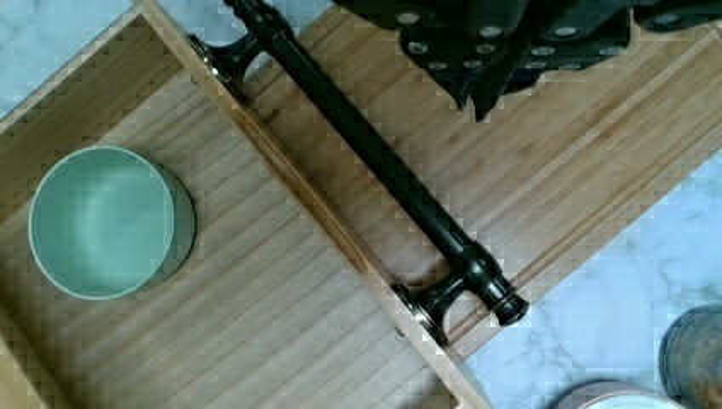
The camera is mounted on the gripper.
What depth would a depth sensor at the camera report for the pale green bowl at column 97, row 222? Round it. roughly 17 inches
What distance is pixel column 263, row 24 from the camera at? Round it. roughly 15 inches
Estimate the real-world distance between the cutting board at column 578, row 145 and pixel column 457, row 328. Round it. roughly 7 inches
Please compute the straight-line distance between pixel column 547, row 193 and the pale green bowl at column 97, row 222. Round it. roughly 15 inches
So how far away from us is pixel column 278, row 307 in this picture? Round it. roughly 17 inches
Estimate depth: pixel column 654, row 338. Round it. roughly 16 inches
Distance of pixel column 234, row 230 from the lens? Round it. roughly 17 inches
